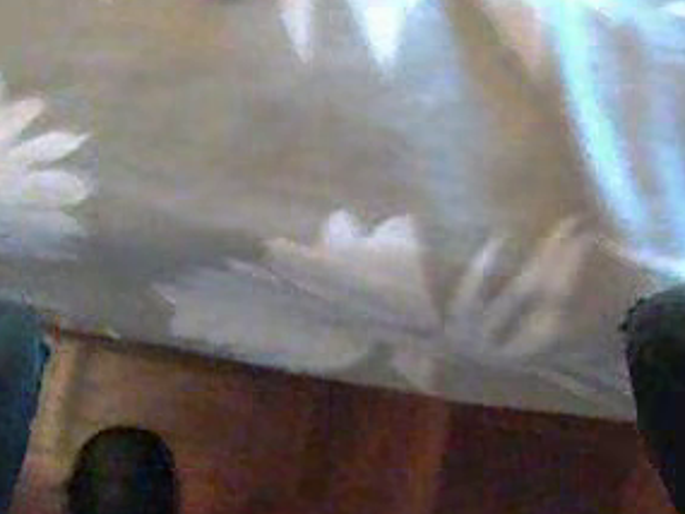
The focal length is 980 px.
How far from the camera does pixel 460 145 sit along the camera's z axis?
10.83 inches

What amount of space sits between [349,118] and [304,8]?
3.4 cm

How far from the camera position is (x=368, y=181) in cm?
28.4

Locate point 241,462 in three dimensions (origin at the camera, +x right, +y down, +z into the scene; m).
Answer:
(-0.072, 0.144, 0.662)

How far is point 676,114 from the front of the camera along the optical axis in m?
0.264

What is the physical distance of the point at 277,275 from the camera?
0.318m

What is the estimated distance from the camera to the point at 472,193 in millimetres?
284

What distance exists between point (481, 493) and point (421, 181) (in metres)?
0.436

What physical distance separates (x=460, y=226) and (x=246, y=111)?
0.074m

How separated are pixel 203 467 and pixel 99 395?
8.8 cm

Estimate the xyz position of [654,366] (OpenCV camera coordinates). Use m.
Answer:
(0.031, 0.011, 0.097)

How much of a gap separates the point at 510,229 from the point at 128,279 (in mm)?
135

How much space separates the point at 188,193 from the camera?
29.0cm

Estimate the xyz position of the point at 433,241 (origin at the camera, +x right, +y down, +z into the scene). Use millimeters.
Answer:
(27, -4, 298)

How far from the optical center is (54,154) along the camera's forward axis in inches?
11.26

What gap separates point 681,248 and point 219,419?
1.446 feet

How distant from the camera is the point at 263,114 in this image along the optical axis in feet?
0.896

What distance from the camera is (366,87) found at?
0.877 ft
